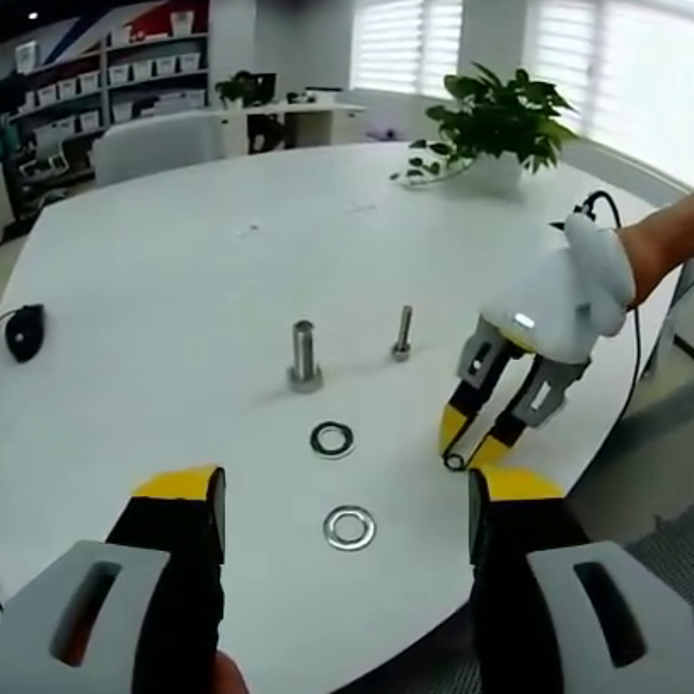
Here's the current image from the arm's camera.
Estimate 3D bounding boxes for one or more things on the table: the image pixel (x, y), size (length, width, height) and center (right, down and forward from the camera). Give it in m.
1. metal bolt: [304, 375]; [0.028, 0.015, 0.066]; [-0.036, 0.012, 0.315] m

